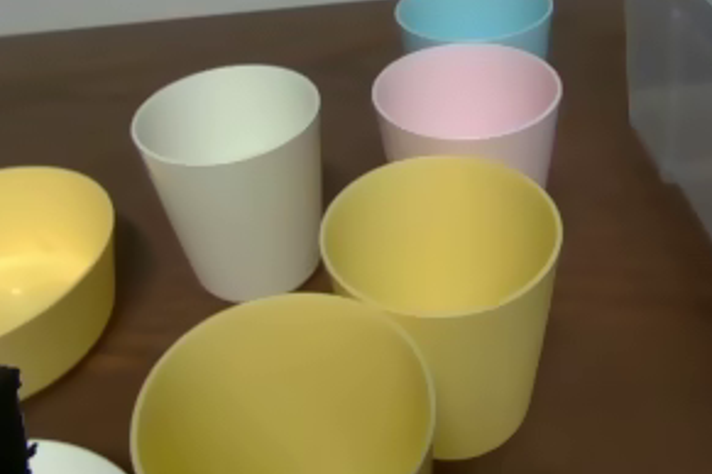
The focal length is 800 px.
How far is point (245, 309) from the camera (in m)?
0.228
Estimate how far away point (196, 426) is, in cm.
22.4
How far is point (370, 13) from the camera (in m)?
0.596
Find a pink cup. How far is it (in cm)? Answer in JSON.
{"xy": [466, 96], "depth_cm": 35.7}
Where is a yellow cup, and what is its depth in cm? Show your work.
Position in the image: (444, 226)
Opposite edges: (396, 162), (531, 392)
Apparent size = √((531 - 396)² + (392 - 162)²) = 267 px
True size ≈ 9.0 cm
Distance from the camera = focal length × true size / apparent size = 800 × 9.0 / 267 = 27.0 cm
